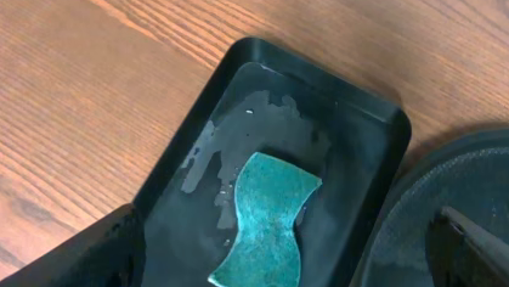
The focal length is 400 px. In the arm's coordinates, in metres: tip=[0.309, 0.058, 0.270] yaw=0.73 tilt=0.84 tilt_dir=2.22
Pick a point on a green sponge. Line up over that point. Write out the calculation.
Green sponge: pixel (266, 226)
Spot straight below the gripper: (258, 239)
Error right in the image ≈ 0.006 m
Error up in the image ≈ 0.011 m
Image right, in the arm's axes = (cos(yaw), sin(yaw)) = (cos(0.73), sin(0.73)) = (0.745, 0.667)
Image up, in the arm's axes = (-sin(yaw), cos(yaw)) = (-0.667, 0.745)
Move = error right × image right + error up × image up = 0.006 × (0.745, 0.667) + 0.011 × (-0.667, 0.745) = (-0.003, 0.012) m
Target = tip + move = (0.309, 0.058) + (-0.003, 0.012) = (0.306, 0.070) m
Length of the move = √((-0.003)² + 0.012²) = 0.012 m
Already lined up (within 0.02 m)? 0.012 < 0.02, so yes
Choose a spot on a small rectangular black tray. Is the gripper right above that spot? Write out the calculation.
Small rectangular black tray: pixel (369, 130)
Spot straight below the gripper: (258, 239)
Error right in the image ≈ 0.107 m
Error up in the image ≈ 0.103 m
Image right, in the arm's axes = (cos(yaw), sin(yaw)) = (cos(0.73), sin(0.73)) = (0.745, 0.667)
Image up, in the arm's axes = (-sin(yaw), cos(yaw)) = (-0.667, 0.745)
Move = error right × image right + error up × image up = 0.107 × (0.745, 0.667) + 0.103 × (-0.667, 0.745) = (0.011, 0.148) m
Target = tip + move = (0.309, 0.058) + (0.011, 0.148) = (0.320, 0.206) m
Length of the move = √(0.011² + 0.148²) = 0.148 m
Lined up (within 0.02 m)? 0.148 ≥ 0.02, so no
